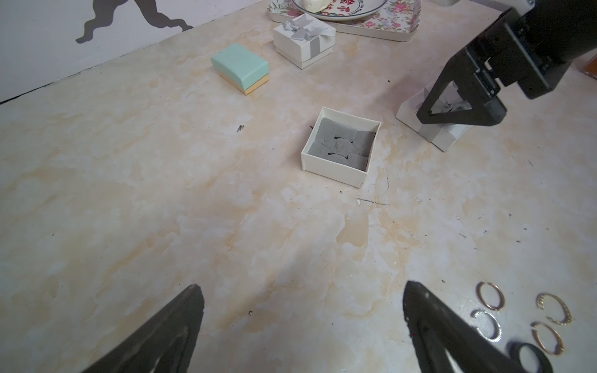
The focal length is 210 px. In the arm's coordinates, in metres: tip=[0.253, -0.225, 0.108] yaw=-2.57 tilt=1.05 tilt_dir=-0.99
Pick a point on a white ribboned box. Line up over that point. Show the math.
White ribboned box: pixel (307, 48)
Going straight down, the gripper lands at: (305, 309)
Error right in the image ≈ 0.012 m
Error up in the image ≈ 0.330 m
Image right, in the arm's axes = (cos(yaw), sin(yaw)) = (cos(-2.57), sin(-2.57)) = (-0.841, -0.541)
Image up, in the arm's axes = (-sin(yaw), cos(yaw)) = (0.541, -0.841)
Move = error right * image right + error up * image up = 0.012 * (-0.841, -0.541) + 0.330 * (0.541, -0.841) = (0.168, -0.284) m
New position = tip + move = (0.253, -0.225) + (0.168, -0.284) = (0.421, -0.509) m
Length of the move = sqrt(0.168^2 + (-0.284)^2) = 0.330 m
Lined up before the move (within 0.02 m)? 0.330 >= 0.02, so no
